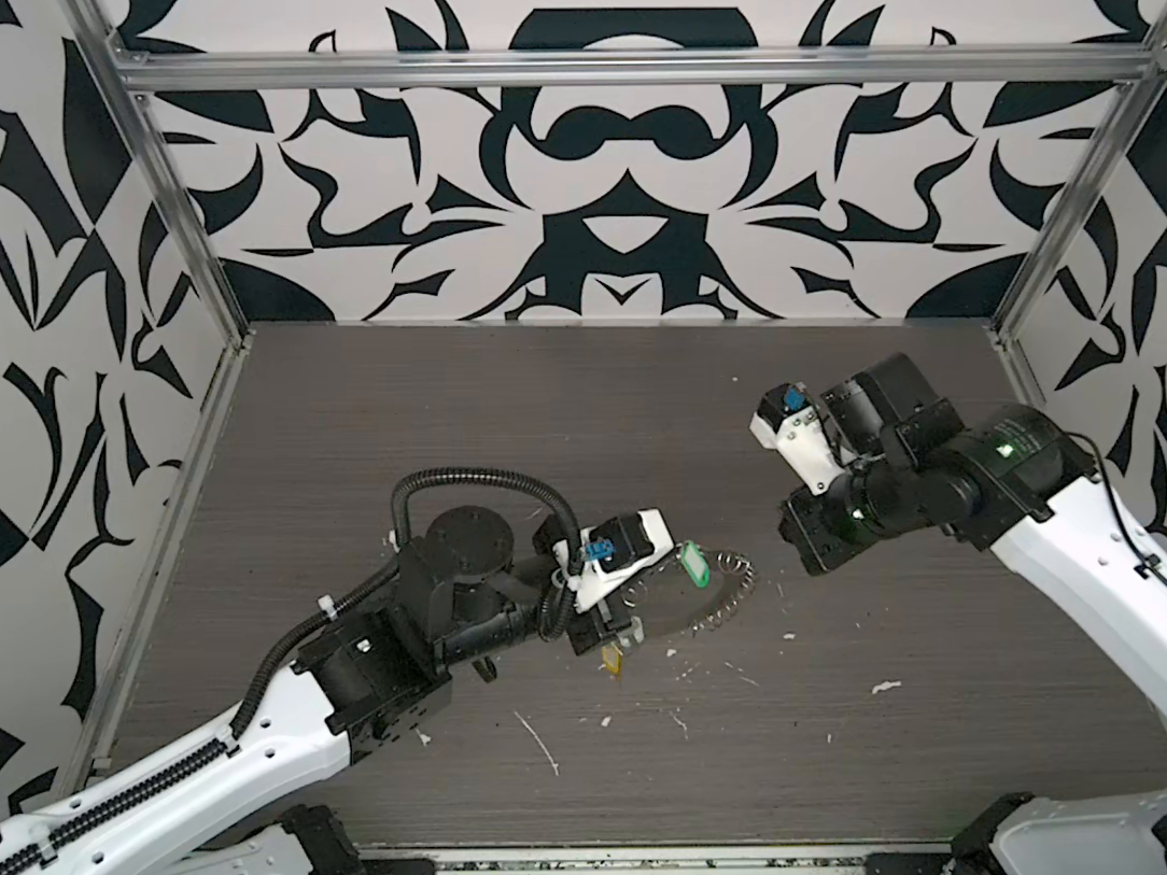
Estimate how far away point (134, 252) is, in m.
1.022
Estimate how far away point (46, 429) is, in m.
0.856
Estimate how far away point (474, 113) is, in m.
1.007
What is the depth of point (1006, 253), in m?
1.184
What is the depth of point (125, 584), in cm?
100.2
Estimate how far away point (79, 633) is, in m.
0.906
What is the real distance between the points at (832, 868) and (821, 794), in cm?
6.5
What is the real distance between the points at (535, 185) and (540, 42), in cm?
19.8
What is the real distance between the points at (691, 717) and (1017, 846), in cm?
32.4
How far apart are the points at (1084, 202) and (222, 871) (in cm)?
121.0
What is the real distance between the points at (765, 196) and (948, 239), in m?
0.275
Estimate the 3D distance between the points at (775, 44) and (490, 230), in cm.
44.2
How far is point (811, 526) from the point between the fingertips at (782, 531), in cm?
10.5
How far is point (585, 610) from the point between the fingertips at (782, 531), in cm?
23.7
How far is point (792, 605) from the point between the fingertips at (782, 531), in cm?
24.6
